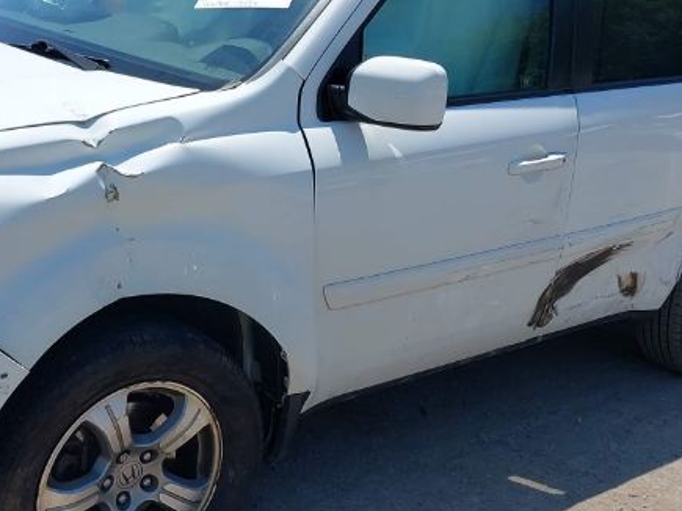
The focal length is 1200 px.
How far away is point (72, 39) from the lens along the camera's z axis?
150 inches

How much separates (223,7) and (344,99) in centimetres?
53

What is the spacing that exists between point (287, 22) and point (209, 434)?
1.24 meters

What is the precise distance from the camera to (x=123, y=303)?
3141 mm

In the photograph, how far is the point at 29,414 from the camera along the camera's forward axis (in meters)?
2.92

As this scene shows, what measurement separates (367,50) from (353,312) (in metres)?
0.80

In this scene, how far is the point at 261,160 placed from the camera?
10.9ft

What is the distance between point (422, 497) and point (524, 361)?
1.57m

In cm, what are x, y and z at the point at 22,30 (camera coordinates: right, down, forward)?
(-107, -76, 396)

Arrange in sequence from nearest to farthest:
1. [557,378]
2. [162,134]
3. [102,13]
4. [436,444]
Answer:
[162,134] → [102,13] → [436,444] → [557,378]

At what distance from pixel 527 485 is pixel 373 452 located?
558mm

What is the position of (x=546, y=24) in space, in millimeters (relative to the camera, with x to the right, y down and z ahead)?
(716, -810, 4277)

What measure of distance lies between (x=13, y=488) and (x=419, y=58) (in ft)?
6.04

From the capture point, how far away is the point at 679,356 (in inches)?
211

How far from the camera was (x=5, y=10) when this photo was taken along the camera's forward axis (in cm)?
418

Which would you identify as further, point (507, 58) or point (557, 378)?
point (557, 378)

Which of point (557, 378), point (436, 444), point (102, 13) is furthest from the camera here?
point (557, 378)

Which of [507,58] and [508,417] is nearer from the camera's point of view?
[507,58]

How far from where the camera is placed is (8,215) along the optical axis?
9.19 feet

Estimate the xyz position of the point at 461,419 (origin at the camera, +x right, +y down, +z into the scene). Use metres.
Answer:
(0.48, 0.65, 4.84)

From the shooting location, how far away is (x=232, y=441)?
3445 mm

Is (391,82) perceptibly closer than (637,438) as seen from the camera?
Yes

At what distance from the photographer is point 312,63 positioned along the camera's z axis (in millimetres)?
3494
